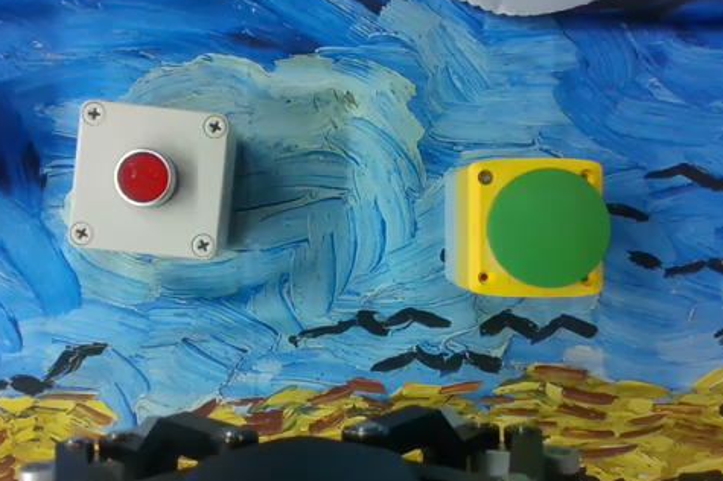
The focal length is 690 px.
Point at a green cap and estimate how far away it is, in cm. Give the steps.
Pixel: (548, 229)
Opposite edges: (487, 228), (609, 228)
Apparent size = 609 - 487 = 122 px
Physical size ≈ 6.0 cm
Distance = focal length * physical size / apparent size = 690 * 6.0 / 122 = 33.9 cm
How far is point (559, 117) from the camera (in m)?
0.427
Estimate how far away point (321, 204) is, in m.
0.424
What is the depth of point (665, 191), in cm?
42.9
